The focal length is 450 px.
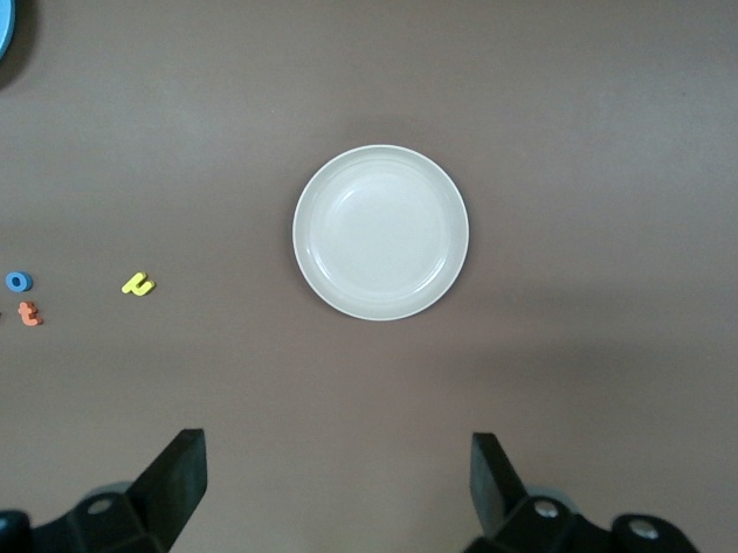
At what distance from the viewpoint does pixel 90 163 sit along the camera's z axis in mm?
526

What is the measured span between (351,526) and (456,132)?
1.733ft

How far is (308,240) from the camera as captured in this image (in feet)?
1.724

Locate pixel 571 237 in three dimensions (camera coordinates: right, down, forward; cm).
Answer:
(23.8, -4.5, 52.9)

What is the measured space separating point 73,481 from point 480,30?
30.04 inches

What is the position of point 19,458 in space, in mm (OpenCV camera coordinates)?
(-468, 244, 604)

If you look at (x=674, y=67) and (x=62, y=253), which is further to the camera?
(x=62, y=253)

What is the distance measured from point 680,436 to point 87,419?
77.1cm

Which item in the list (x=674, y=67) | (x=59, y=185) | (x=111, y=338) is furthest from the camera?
(x=111, y=338)

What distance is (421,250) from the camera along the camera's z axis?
0.532 metres

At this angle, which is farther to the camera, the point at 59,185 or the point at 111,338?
the point at 111,338

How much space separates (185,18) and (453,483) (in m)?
0.647

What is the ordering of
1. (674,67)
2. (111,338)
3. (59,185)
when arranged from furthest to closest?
(111,338)
(59,185)
(674,67)

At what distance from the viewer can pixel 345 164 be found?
1.658 ft

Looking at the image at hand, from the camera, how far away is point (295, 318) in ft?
1.826

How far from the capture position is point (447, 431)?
1.904ft

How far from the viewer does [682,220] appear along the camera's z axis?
522 mm

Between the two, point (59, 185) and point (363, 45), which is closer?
point (363, 45)

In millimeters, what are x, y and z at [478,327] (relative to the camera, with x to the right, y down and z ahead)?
(134, 63, 553)

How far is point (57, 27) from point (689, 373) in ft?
2.771

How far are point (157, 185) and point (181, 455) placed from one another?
0.471 metres

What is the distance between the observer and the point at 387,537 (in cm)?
61.4

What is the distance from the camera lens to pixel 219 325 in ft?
1.840
